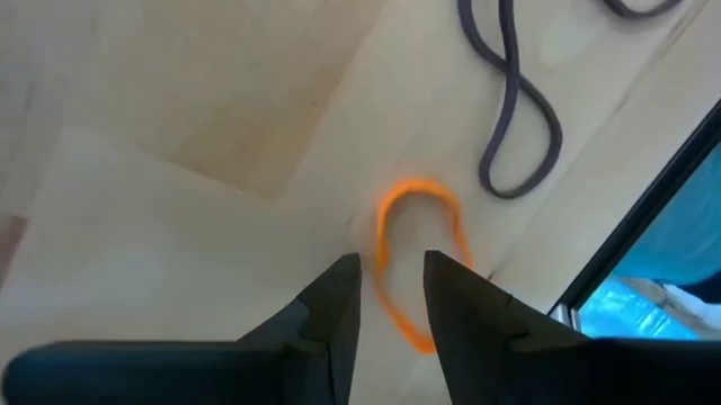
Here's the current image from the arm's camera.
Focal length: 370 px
I'm trying to tell which is farther from the camera, pixel (x=232, y=82) or the frame rail at (x=631, y=214).
the frame rail at (x=631, y=214)
I'm trying to tell which is farther from the camera, pixel (x=578, y=30) or pixel (x=242, y=93).
pixel (x=578, y=30)
I'm trying to tell which is farther from the camera, pixel (x=409, y=145) or pixel (x=647, y=186).
pixel (x=647, y=186)
depth of pixel (x=473, y=278)
~8.5 cm
